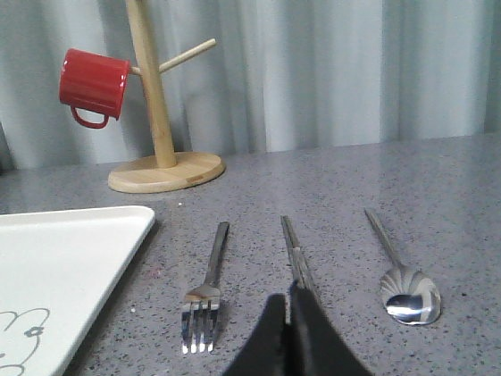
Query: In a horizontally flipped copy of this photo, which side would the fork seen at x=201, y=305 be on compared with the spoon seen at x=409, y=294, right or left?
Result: Right
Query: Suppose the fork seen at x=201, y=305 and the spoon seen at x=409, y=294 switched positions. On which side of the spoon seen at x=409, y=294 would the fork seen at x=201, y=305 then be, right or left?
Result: Right
